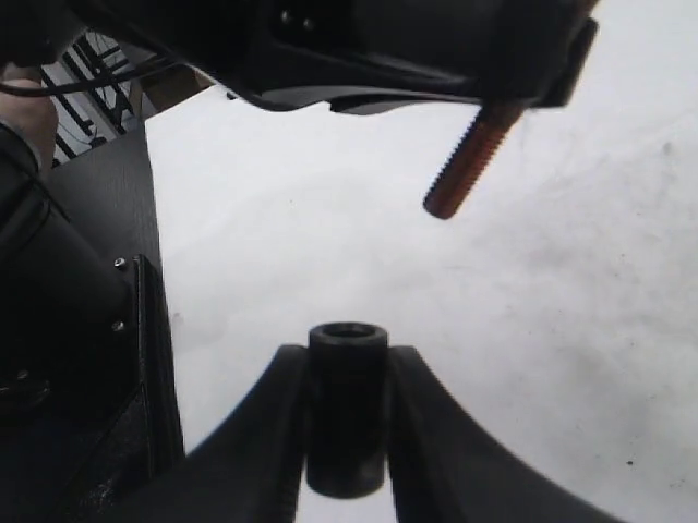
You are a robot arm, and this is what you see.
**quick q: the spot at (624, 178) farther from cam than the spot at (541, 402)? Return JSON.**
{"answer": true}

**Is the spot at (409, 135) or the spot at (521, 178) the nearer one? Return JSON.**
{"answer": "spot at (521, 178)"}

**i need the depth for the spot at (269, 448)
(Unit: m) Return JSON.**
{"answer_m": 0.076}

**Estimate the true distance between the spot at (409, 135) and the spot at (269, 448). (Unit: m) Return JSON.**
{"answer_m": 0.382}

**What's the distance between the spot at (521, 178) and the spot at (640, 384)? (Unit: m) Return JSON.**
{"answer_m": 0.159}

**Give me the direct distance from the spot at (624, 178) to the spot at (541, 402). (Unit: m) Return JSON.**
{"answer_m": 0.158}

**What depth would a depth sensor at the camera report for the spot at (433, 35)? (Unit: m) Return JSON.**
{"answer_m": 0.122}

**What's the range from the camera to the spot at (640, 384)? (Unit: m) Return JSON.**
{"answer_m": 0.240}

